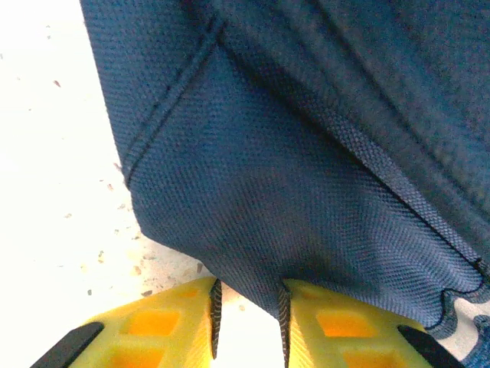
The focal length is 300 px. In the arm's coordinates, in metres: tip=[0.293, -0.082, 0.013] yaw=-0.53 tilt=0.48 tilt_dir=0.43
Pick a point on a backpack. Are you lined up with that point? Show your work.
Backpack: pixel (306, 153)
Where the gripper would land: (249, 293)
Offset right in the image ≈ 0.013 m
Offset up in the image ≈ 0.043 m
Image right, in the arm's axes = (cos(yaw), sin(yaw)) = (cos(-0.53), sin(-0.53)) = (0.863, -0.506)
Image up, in the arm's axes = (-sin(yaw), cos(yaw)) = (0.506, 0.863)
Move = offset right × image right + offset up × image up = 0.013 × (0.863, -0.506) + 0.043 × (0.506, 0.863) = (0.033, 0.031) m
Goal = tip + move = (0.293, -0.082) + (0.033, 0.031) = (0.326, -0.051) m
Length of the move = √(0.033² + 0.031²) = 0.045 m
Lined up (within 0.02 m)? 0.045 ≥ 0.02, so no
